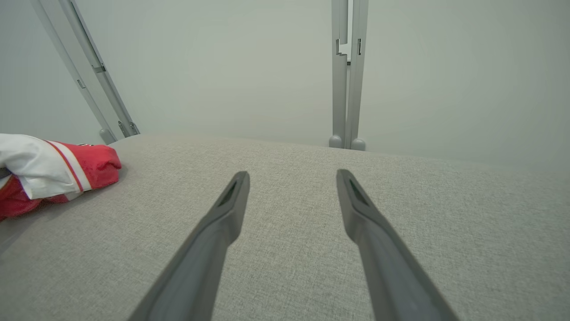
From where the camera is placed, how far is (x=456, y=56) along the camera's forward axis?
0.450m

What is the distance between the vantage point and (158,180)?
33.7cm

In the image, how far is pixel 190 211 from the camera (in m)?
0.269

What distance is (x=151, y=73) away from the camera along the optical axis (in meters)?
0.844

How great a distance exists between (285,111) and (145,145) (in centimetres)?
39.9

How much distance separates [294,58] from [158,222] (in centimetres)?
52.0

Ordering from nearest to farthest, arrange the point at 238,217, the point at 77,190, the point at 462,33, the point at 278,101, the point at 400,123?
the point at 238,217, the point at 77,190, the point at 462,33, the point at 400,123, the point at 278,101

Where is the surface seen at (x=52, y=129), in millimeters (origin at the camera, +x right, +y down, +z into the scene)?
(-893, -115, 807)

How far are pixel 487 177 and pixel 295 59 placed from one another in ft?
1.628

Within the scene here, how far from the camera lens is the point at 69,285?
207 millimetres

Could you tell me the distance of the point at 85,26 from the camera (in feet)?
2.779

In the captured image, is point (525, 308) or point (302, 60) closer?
point (525, 308)

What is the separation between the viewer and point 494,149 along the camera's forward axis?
19.99 inches

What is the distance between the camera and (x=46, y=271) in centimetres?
22.4

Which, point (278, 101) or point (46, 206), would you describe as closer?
point (46, 206)

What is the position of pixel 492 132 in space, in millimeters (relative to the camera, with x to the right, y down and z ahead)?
(480, -63, 494)

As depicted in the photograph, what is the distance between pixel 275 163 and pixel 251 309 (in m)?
0.206

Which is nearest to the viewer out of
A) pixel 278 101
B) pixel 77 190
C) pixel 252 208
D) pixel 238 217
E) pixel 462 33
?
pixel 238 217

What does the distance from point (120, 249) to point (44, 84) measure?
964 millimetres

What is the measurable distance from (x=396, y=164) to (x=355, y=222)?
0.274 meters

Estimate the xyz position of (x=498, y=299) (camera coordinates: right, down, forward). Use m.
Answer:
(0.159, 0.104, 0.155)

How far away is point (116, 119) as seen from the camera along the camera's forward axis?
3.368ft

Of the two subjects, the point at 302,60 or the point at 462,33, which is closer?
the point at 462,33
